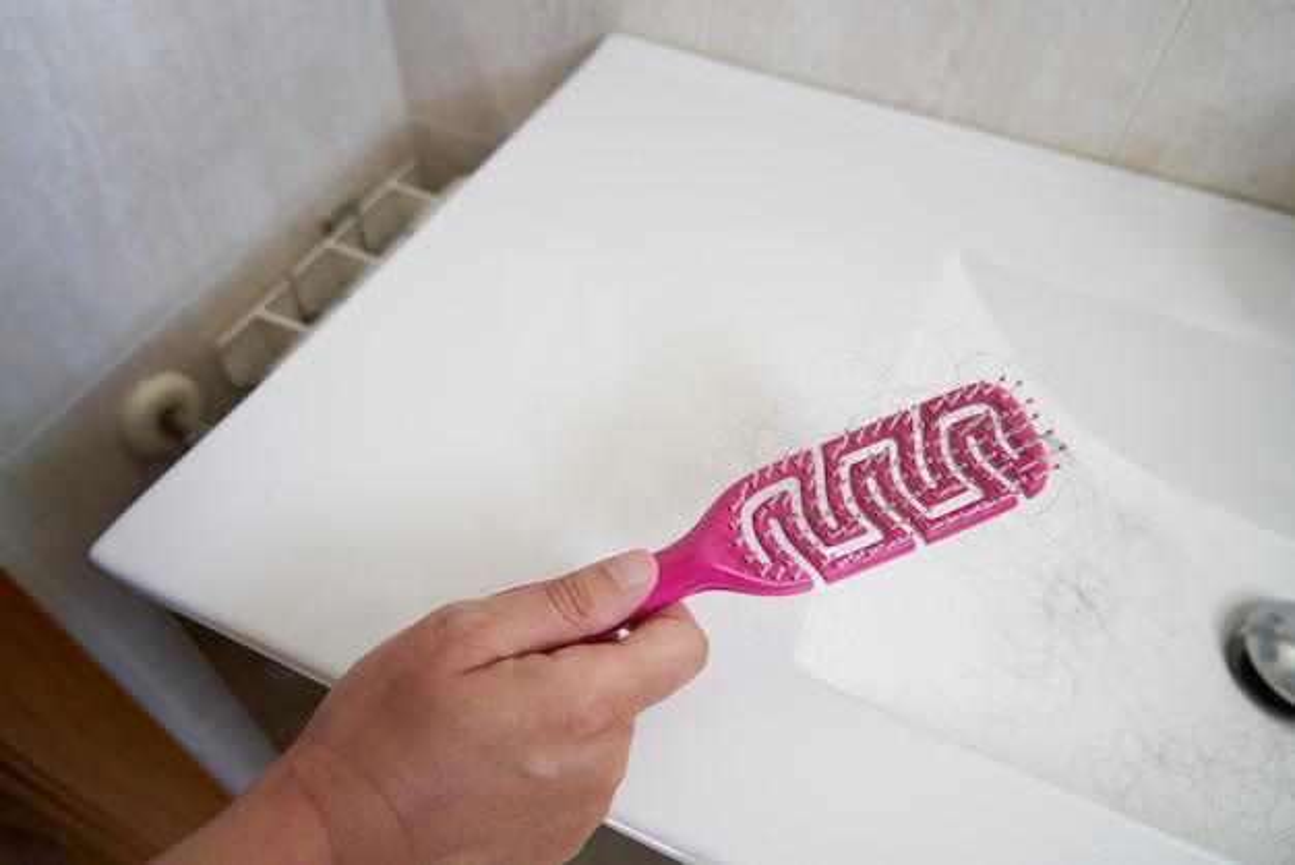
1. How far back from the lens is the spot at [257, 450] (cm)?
About 43.3 cm
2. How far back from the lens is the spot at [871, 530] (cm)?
About 37.8 cm
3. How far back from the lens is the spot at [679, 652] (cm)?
About 35.2 cm
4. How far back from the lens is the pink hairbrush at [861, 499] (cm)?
About 38.0 cm
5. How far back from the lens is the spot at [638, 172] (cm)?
About 55.4 cm
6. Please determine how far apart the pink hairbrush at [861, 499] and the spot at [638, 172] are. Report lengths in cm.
About 25.5 cm
